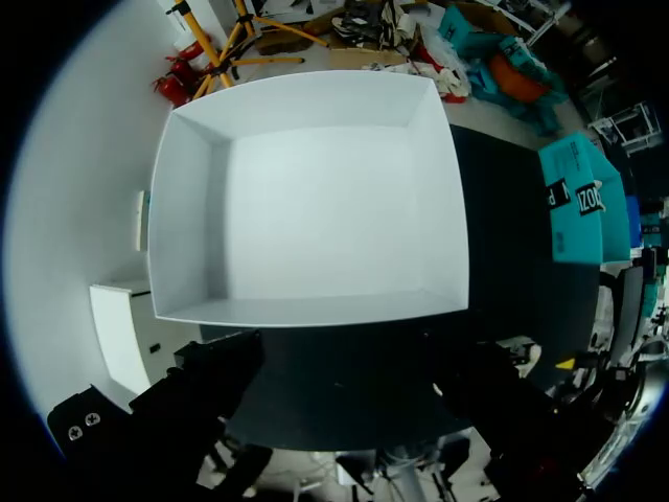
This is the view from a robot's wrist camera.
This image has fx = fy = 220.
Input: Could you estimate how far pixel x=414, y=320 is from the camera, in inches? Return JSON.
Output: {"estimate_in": 13.6}
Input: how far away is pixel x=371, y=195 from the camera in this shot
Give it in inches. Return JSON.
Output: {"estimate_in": 13.5}
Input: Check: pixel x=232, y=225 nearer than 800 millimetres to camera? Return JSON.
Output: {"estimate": true}
